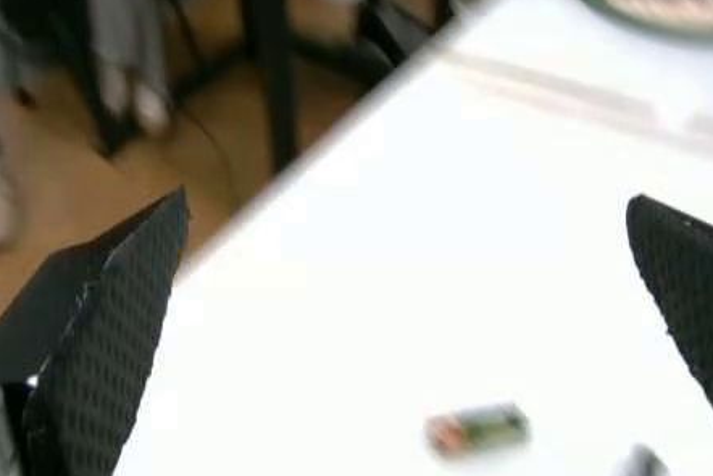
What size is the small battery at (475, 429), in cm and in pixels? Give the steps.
Real span ≈ 4.9 cm
Opposite edges: (429, 439), (526, 420)
Apparent span = √((526 − 429)² + (439 − 420)²) = 99 px
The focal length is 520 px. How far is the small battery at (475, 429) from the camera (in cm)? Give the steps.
Distance = focal length × real span ÷ apparent span = 520 × 4.9 ÷ 99 = 25.7 cm
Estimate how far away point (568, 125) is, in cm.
42.5
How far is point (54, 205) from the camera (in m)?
1.714
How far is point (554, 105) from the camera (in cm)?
44.6
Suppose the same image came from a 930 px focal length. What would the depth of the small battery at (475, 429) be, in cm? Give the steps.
Distance = focal length × real span ÷ apparent span = 930 × 4.9 ÷ 99 = 46.0 cm
